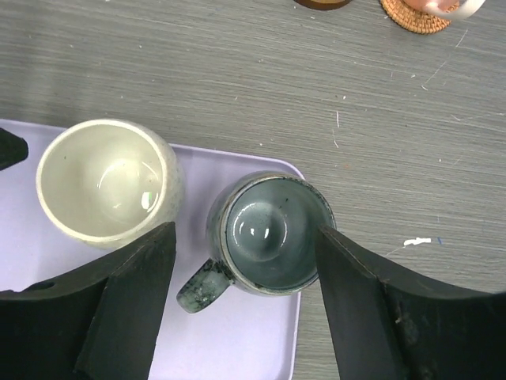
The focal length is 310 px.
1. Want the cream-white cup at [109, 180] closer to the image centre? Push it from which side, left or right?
Left
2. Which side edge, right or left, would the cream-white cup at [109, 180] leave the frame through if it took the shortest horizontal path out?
Left
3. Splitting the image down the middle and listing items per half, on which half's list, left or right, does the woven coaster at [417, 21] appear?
Right
